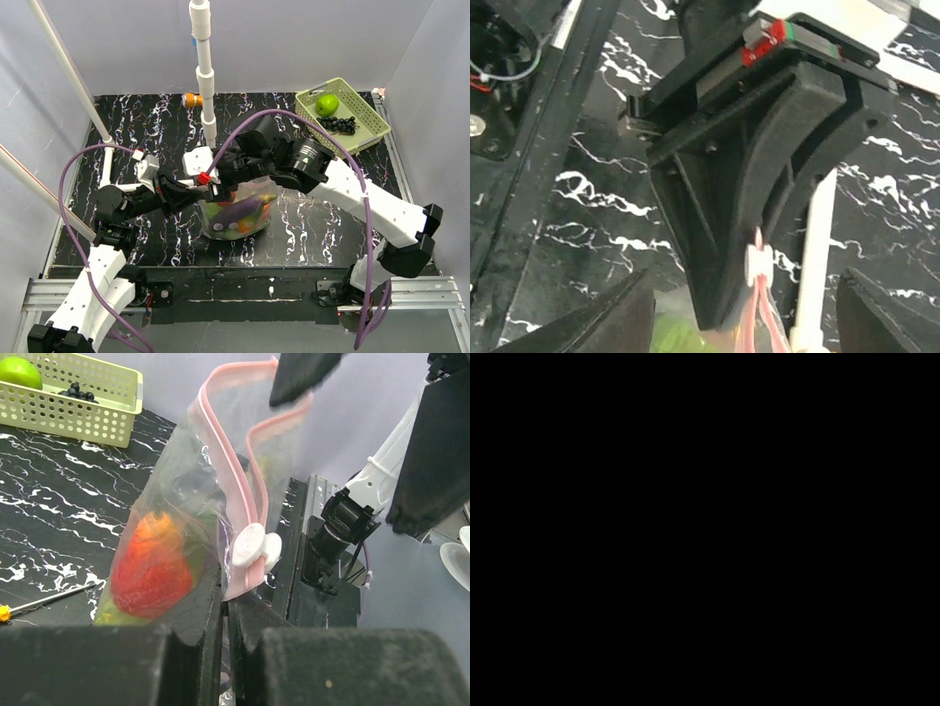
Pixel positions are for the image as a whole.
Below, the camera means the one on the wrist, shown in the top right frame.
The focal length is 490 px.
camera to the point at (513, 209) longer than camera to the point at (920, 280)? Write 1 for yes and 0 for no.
0

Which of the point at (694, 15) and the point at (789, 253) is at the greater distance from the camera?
Of the point at (694, 15) and the point at (789, 253), the one with the larger depth is the point at (789, 253).

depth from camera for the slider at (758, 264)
The distance between the camera and the slider at (758, 264) comes out to 19.4cm.

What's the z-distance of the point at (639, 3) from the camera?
In camera coordinates, the point at (639, 3) has a depth of 54.1cm.

